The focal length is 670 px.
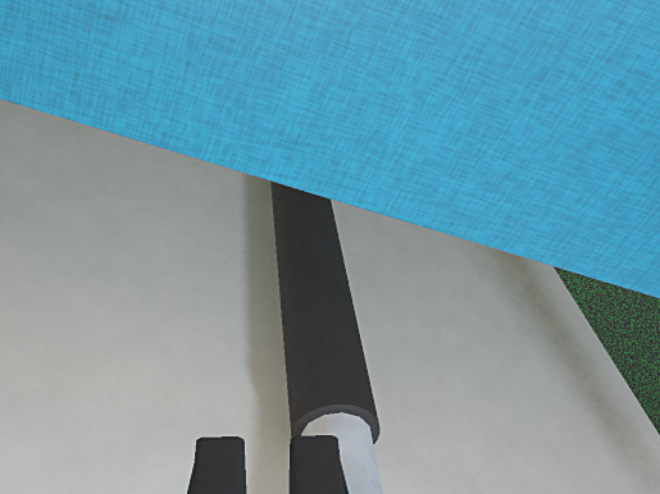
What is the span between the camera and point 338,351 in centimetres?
70.9

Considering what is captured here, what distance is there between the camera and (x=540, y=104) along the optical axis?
0.502 metres

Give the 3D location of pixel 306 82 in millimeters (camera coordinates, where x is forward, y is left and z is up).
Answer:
(470, 17, 116)

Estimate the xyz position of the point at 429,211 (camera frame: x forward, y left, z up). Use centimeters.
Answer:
(54.8, -8.0, 2.9)

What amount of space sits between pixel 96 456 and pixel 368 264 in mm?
548

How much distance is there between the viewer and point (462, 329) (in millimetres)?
992

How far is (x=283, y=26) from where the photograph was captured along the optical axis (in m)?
0.445

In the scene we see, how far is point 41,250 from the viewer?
0.757 meters

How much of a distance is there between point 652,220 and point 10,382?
1.922ft

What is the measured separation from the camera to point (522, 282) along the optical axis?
3.914ft

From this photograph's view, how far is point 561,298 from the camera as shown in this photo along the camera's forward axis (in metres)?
1.204

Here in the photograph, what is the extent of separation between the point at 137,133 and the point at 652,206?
0.418 metres

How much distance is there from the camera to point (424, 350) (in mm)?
913

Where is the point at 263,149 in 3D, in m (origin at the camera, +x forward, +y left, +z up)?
(0.496, 0.050, 0.074)

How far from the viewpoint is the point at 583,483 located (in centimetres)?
83.0
